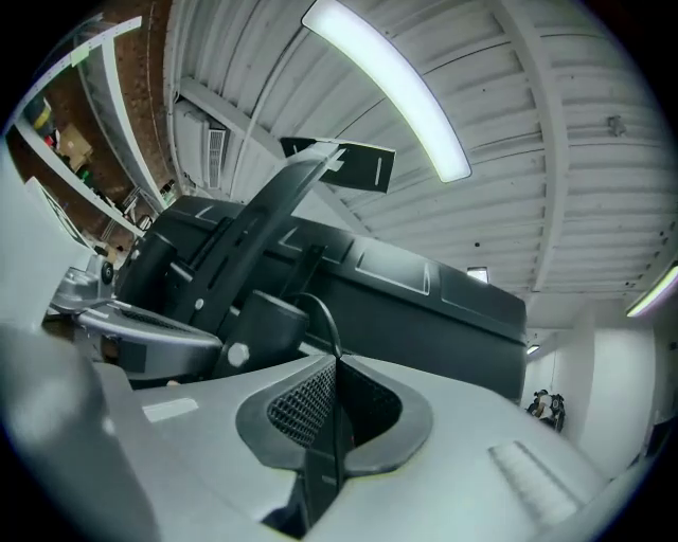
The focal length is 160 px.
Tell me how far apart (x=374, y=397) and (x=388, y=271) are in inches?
8.42

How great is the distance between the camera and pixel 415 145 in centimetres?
93.4

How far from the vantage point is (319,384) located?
0.085m

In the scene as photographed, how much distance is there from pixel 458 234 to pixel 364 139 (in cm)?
127.0

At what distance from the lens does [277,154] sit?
1.309 meters

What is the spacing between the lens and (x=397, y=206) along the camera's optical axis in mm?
1507

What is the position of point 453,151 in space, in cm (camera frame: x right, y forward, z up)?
(58.4, 60.1, 62.3)

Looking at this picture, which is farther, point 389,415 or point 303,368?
point 303,368

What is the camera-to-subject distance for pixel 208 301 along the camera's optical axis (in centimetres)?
13.6

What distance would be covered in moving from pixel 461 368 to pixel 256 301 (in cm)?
26.4

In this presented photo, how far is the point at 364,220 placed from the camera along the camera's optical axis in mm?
1884

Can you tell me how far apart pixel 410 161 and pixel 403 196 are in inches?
13.85

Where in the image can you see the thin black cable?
(324, 308)

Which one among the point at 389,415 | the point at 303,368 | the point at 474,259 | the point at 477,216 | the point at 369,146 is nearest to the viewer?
the point at 389,415

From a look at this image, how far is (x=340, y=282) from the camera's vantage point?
0.245m

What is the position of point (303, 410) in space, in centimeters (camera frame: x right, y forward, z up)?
(-1.9, 7.0, -7.3)

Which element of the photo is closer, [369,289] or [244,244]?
[244,244]

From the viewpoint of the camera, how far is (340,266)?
261mm
